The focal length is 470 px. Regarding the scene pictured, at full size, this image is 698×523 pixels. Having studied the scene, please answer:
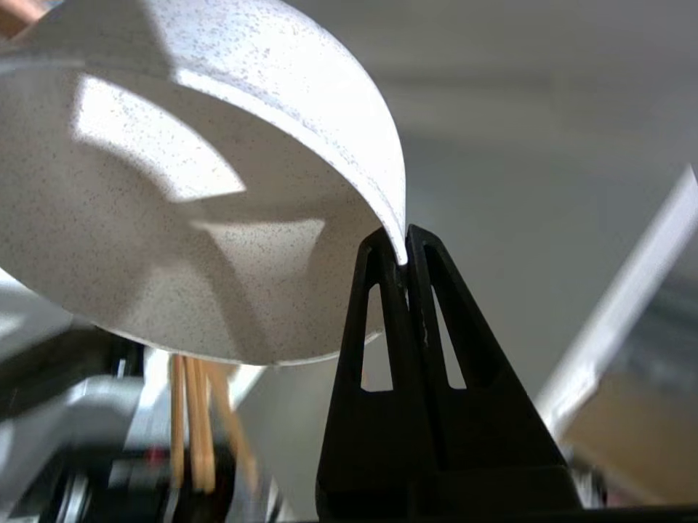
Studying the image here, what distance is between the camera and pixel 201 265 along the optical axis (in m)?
0.18

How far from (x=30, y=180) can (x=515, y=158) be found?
0.27 m

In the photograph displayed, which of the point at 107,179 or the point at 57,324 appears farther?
the point at 57,324

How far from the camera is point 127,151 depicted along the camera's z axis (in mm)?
156

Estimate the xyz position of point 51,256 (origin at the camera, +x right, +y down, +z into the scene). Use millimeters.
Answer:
(-94, -2, 151)

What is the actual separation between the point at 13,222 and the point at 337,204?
0.318 feet

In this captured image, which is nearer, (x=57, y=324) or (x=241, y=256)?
(x=241, y=256)

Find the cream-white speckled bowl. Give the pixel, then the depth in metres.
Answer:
(139, 196), 0.165 metres

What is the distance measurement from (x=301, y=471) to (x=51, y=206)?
24.0 centimetres

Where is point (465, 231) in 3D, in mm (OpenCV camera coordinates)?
(77, -20, 312)

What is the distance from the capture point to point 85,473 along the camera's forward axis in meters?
0.68

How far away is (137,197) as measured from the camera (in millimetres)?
164

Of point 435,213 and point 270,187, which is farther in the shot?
point 435,213

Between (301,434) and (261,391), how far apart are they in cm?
6.7

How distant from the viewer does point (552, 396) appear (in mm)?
225

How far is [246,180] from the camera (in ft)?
0.56

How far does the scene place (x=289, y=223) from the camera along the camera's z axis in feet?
0.57

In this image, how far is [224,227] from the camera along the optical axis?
17.9 centimetres
